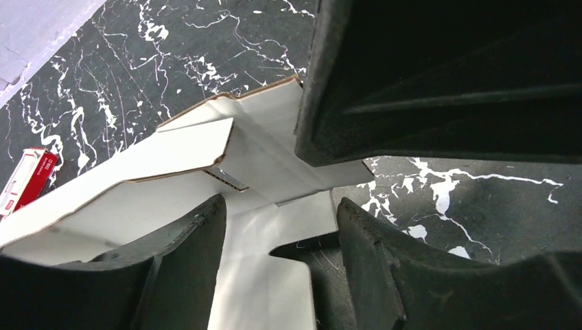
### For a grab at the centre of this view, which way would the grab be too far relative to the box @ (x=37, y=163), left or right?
Right.

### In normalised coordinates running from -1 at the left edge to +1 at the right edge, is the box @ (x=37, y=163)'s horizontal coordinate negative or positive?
Negative.

